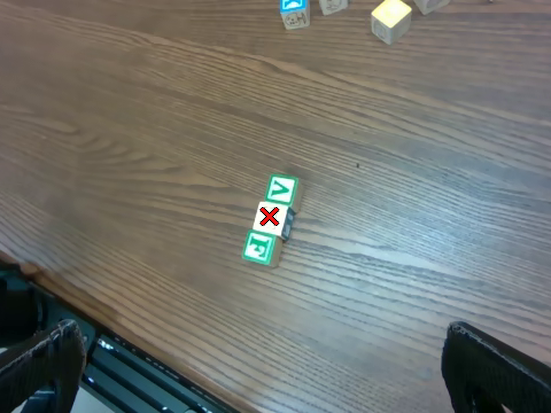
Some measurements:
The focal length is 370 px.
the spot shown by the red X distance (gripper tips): 276mm
